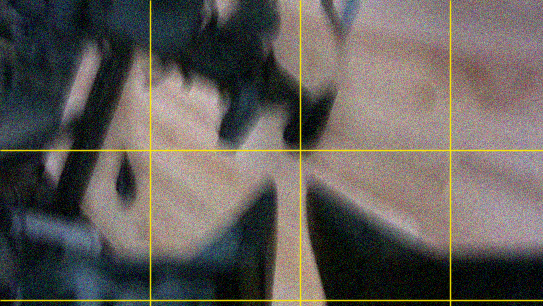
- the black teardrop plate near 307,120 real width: 1.5 in
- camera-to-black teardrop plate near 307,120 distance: 13.5 in
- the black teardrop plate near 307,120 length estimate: 3.3 in
